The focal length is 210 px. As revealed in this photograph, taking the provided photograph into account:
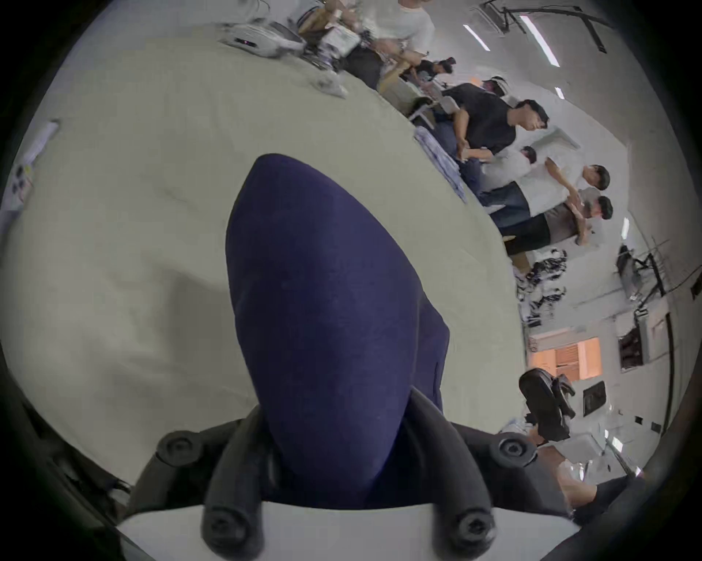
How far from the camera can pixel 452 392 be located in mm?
338

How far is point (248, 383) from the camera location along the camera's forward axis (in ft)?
0.517

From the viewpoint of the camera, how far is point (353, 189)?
32.3 cm

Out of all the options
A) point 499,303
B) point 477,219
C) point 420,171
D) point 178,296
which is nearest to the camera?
point 178,296

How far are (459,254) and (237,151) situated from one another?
56.7 centimetres

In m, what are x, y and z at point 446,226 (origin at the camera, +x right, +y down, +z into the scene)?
(0.273, -0.158, 0.542)

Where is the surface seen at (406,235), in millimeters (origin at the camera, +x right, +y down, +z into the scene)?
(106, -87, 380)

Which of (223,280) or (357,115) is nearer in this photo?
(223,280)

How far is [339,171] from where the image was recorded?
0.317 m

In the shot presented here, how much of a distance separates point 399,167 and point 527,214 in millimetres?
1637

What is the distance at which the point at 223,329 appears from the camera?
159 mm

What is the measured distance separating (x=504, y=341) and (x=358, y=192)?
0.758 meters

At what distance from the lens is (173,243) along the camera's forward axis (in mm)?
145

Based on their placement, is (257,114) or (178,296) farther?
(257,114)

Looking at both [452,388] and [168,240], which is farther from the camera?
[452,388]

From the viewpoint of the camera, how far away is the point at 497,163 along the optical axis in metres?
1.615

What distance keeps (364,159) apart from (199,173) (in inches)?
12.43

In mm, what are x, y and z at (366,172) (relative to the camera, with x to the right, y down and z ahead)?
(30, -211, 367)

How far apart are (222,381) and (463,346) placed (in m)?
0.448

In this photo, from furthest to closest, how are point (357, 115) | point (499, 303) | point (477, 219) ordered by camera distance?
point (477, 219), point (499, 303), point (357, 115)

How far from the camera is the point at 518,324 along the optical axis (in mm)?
886

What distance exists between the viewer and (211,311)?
157mm
